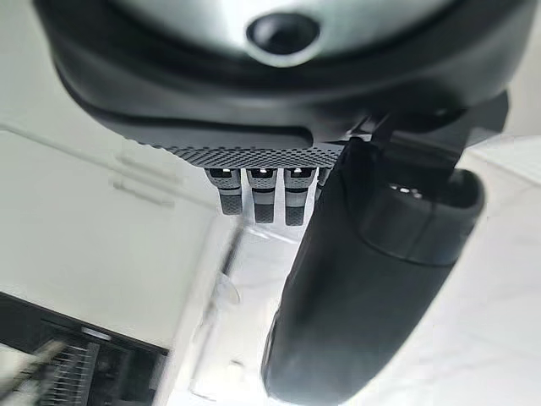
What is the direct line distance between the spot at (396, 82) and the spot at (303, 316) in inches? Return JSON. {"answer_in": 2.4}
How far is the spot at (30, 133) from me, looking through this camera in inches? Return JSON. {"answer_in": 22.4}
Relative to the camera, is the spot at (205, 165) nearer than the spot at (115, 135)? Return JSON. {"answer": true}
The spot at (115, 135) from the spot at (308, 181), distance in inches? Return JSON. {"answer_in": 23.3}
